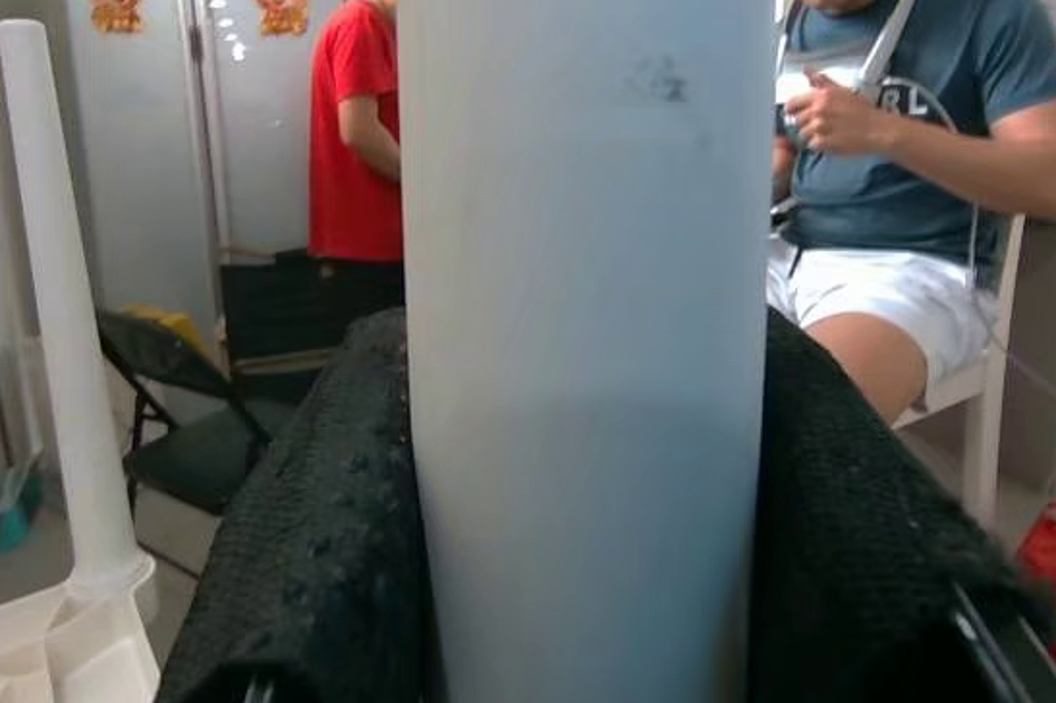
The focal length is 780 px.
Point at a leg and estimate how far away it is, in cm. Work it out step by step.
Position in the image: (589, 279)
Opposite edges: (408, 256), (763, 256)
Span in pixels = 763 - 408 = 355 px
Actual span ≈ 2.9 cm
Depth = focal length · actual span / span in pixels = 780 · 2.9 / 355 = 6.4 cm
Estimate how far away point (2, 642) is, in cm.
51.8
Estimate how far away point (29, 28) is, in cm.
56.9
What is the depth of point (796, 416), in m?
0.065
